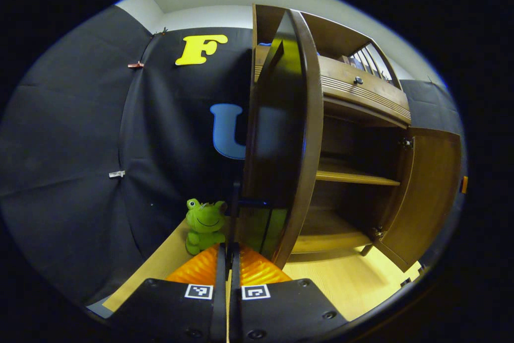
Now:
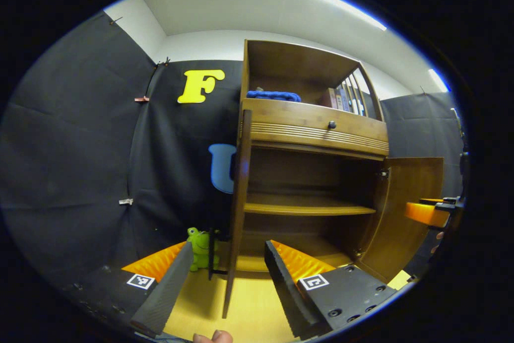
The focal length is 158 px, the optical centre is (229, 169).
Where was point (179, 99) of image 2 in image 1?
[178, 61]
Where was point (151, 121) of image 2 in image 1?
[146, 85]
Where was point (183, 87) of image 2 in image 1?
[182, 50]
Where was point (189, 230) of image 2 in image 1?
[189, 202]
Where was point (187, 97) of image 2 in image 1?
[186, 59]
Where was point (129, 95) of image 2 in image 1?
[121, 61]
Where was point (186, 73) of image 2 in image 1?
[185, 39]
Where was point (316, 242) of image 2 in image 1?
[328, 218]
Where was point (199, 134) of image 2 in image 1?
[200, 95]
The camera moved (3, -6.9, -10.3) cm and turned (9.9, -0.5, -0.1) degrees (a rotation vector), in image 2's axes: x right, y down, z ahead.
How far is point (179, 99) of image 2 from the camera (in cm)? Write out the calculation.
Same point in image 1: (178, 61)
Lens distortion: too large to triangulate
Depth ≈ 89.7 cm
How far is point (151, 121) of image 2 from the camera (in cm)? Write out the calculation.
Same point in image 1: (146, 85)
Lens distortion: too large to triangulate
Depth ≈ 88.0 cm
